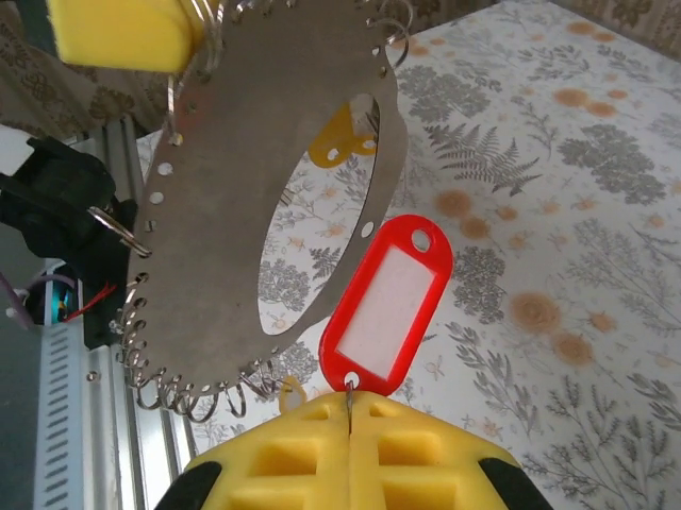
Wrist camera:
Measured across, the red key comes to 22 mm.
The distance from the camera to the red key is 99 mm.
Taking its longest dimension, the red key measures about 42 mm.
